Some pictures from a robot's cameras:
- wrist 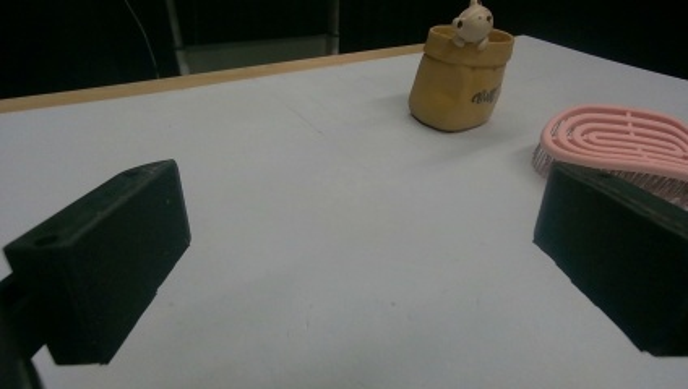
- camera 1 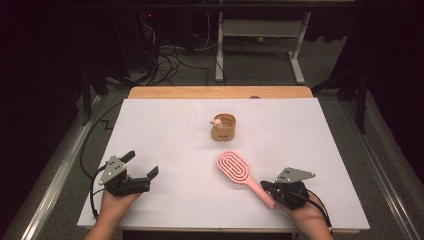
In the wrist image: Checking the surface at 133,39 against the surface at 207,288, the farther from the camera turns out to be the surface at 133,39.
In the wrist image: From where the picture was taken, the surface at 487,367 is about 0.149 metres away.
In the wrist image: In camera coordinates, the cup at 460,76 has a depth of 0.291 metres.
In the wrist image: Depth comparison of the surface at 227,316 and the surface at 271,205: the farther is the surface at 271,205.
